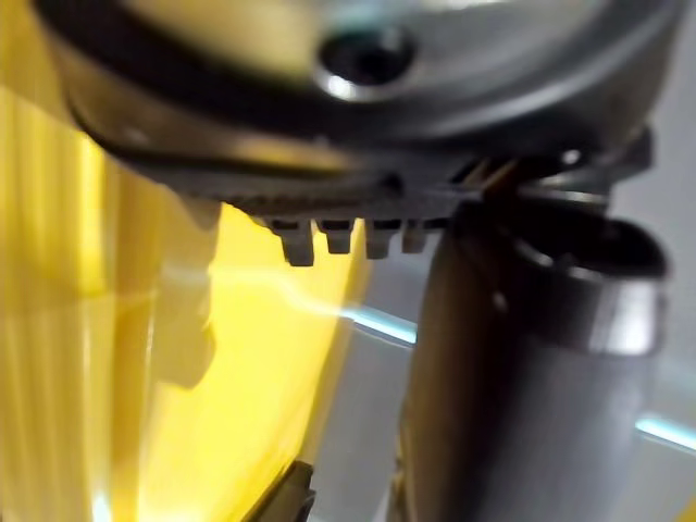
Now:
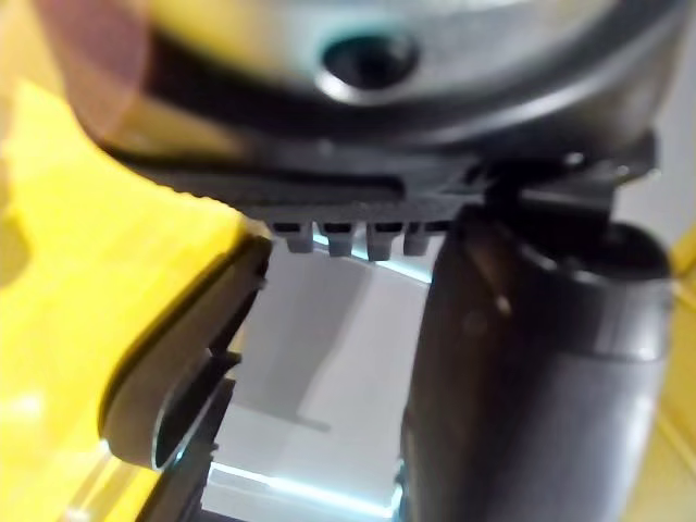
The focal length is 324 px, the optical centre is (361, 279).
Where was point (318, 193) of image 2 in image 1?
on the gripper
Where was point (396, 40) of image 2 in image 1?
moved
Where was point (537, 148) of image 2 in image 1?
on the gripper
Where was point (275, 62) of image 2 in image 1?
moved
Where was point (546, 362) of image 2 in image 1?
on the gripper
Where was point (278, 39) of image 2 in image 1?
moved
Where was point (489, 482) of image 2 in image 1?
on the gripper
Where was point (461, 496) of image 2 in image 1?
on the gripper
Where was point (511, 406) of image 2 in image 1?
on the gripper
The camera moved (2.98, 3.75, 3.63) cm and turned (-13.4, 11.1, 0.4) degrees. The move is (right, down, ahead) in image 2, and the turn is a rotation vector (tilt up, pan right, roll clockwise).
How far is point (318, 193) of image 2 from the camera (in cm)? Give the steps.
Match in image 1: it moves with the camera, so can't triangulate
Depth: about 6.5 cm
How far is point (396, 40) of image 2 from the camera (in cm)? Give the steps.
Match in image 1: it moved, so can't triangulate
Depth: about 4.4 cm
